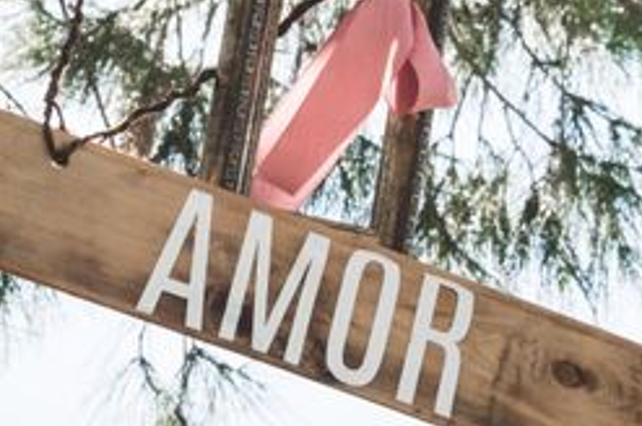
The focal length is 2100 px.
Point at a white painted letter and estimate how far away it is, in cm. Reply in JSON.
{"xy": [263, 289], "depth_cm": 116.9}
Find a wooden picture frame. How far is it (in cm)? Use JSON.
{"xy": [258, 76], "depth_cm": 123.3}
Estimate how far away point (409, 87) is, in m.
1.268
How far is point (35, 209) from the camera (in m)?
1.146
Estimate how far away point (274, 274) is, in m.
1.175
